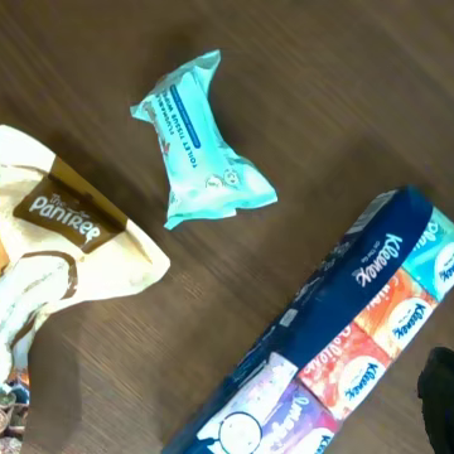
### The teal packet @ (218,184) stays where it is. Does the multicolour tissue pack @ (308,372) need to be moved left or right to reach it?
left

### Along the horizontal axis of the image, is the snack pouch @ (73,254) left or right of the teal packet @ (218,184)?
left

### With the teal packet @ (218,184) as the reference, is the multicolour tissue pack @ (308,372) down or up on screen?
down

